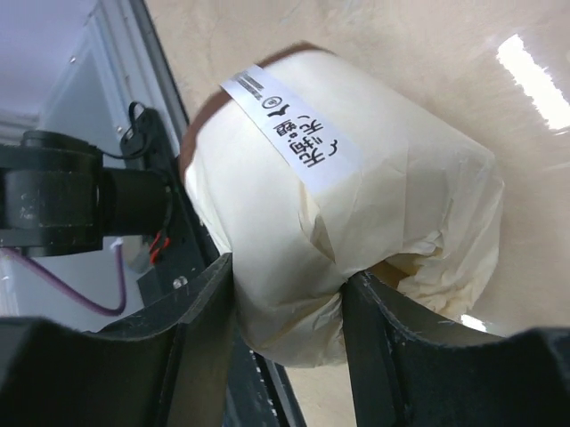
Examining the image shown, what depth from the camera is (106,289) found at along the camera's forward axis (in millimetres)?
437

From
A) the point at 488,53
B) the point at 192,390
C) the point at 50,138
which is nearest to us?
the point at 192,390

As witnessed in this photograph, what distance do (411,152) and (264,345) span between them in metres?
0.087

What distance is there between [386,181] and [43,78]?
0.583 m

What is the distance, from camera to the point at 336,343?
140 millimetres

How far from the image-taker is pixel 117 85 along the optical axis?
1.369ft

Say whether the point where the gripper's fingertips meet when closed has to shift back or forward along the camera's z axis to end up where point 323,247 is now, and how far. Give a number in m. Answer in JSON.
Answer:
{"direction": "back", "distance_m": 0.035}

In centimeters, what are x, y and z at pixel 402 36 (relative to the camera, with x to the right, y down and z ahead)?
(6.8, -11.3, 21.5)

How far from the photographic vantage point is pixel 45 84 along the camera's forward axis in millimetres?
512

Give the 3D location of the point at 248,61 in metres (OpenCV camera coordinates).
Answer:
(-0.037, -0.132, 0.293)

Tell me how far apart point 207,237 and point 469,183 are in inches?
9.37

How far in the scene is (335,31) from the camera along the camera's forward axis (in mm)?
243

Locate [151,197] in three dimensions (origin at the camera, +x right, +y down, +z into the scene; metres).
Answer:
(-0.126, -0.020, 0.314)

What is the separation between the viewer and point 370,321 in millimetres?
87

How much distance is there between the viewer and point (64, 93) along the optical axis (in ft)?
1.693

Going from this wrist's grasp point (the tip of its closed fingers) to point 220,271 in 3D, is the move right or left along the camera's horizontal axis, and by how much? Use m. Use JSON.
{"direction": "left", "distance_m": 0.023}

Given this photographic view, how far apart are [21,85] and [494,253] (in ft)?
2.055

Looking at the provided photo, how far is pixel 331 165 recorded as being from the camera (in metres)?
0.116

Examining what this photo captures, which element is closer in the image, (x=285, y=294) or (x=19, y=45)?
(x=285, y=294)

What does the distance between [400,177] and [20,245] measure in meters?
0.246

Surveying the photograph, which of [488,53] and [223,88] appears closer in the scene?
[223,88]

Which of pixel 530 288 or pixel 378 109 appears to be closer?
pixel 378 109

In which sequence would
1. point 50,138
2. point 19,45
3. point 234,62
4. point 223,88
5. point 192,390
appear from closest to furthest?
point 192,390, point 223,88, point 50,138, point 234,62, point 19,45

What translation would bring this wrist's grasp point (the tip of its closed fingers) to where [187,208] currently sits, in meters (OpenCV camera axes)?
(-0.095, -0.027, 0.175)

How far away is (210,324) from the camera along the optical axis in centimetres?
9.5

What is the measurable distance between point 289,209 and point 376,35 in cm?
16.9

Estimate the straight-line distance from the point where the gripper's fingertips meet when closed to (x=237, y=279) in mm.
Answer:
30
